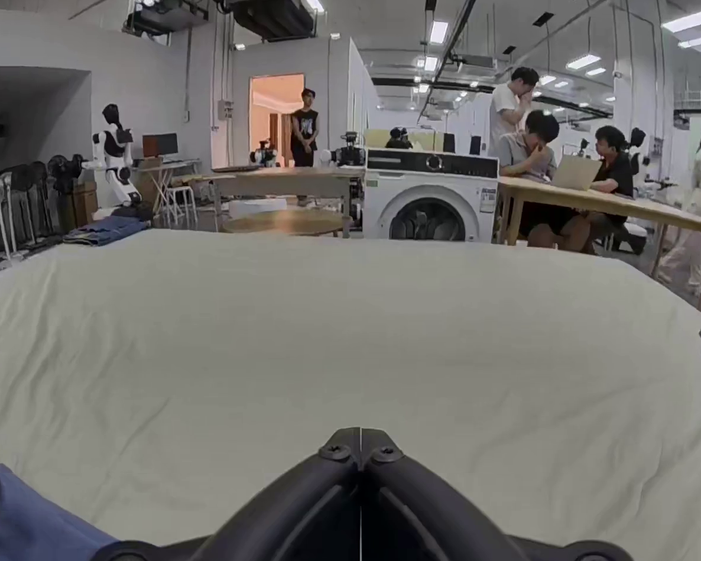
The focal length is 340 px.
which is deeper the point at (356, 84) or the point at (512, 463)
The point at (356, 84)
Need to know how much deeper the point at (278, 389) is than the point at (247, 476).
11 centimetres
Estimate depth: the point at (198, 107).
527 centimetres
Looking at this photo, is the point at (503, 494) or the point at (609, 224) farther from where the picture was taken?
The point at (609, 224)
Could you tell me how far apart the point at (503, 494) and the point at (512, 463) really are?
4 centimetres
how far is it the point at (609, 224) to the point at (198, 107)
636 centimetres
